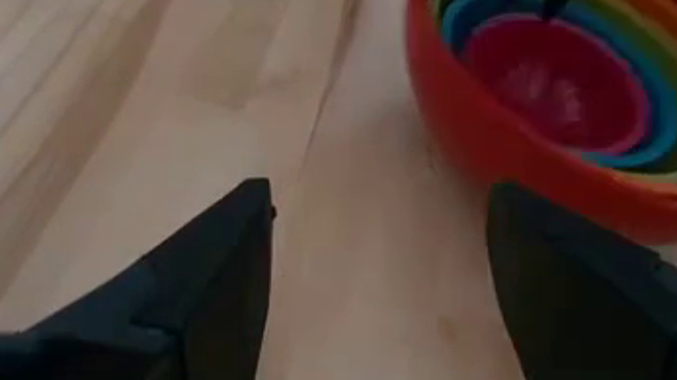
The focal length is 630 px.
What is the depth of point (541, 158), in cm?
29.3
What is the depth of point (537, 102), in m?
0.427
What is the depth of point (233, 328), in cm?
7.6
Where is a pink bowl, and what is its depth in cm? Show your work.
Location: (562, 88)
Edge pixels: (482, 23), (641, 140)
Size in the image = √((641 − 482)² + (140 − 23)²) = 197 px
Actual size ≈ 12.1 cm
Depth = focal length × actual size ÷ size in the image = 630 × 12.1 ÷ 197 = 38.7 cm
